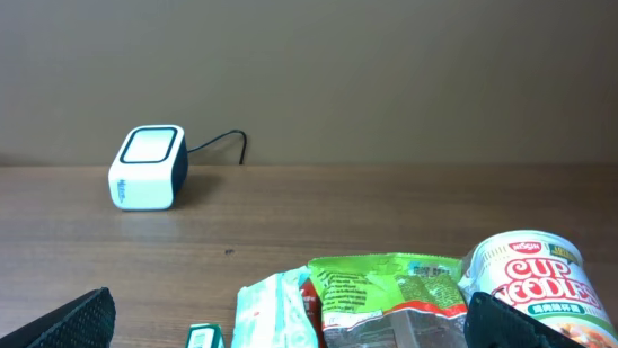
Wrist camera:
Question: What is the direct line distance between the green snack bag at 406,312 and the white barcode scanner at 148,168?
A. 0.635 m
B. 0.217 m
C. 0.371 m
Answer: C.

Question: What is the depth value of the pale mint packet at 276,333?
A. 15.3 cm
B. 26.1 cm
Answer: B.

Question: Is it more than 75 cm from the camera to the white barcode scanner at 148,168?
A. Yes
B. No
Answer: B.

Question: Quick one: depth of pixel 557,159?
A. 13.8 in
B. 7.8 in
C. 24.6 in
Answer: C.

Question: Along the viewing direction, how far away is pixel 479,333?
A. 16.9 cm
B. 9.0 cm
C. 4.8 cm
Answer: B.

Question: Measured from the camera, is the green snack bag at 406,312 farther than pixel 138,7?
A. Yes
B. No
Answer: B.

